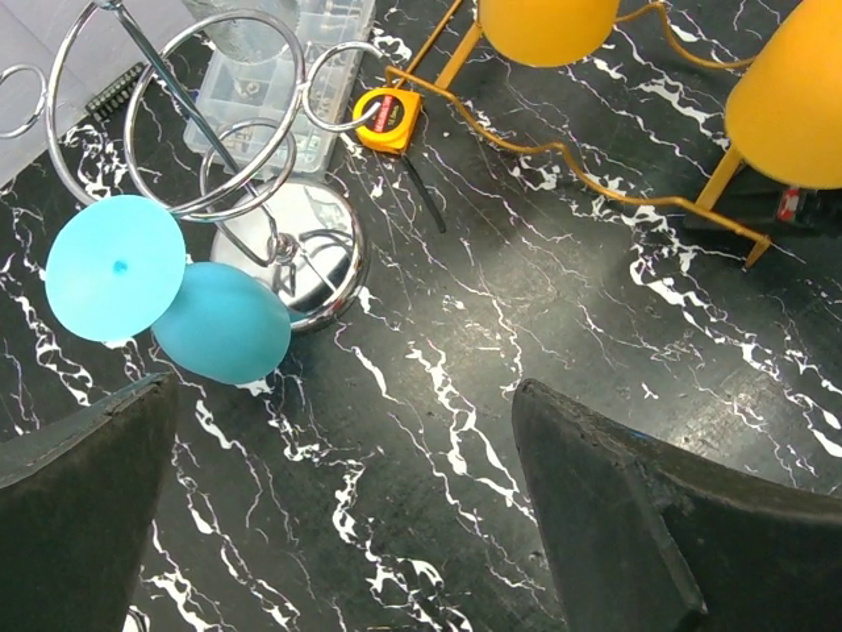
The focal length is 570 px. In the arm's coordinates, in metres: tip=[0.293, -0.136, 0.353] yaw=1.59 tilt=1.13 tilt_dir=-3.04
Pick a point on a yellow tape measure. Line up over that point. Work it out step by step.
Yellow tape measure: pixel (387, 131)
Spot straight below the gripper: (416, 439)
Error right in the picture ≈ -0.019 m
Error up in the picture ≈ 0.273 m
Picture right, in the arm's axes = (cos(yaw), sin(yaw)) = (cos(1.59), sin(1.59)) = (-0.019, 1.000)
Picture up, in the arm's axes = (-sin(yaw), cos(yaw)) = (-1.000, -0.019)
Move = error right · picture right + error up · picture up = -0.019 · (-0.019, 1.000) + 0.273 · (-1.000, -0.019) = (-0.273, -0.024) m
Goal = tip + move = (0.293, -0.136) + (-0.273, -0.024) = (0.020, -0.160) m
Distance to move = √((-0.273)² + (-0.024)²) = 0.274 m
Lined up already (within 0.02 m)? 0.274 ≥ 0.02, so no
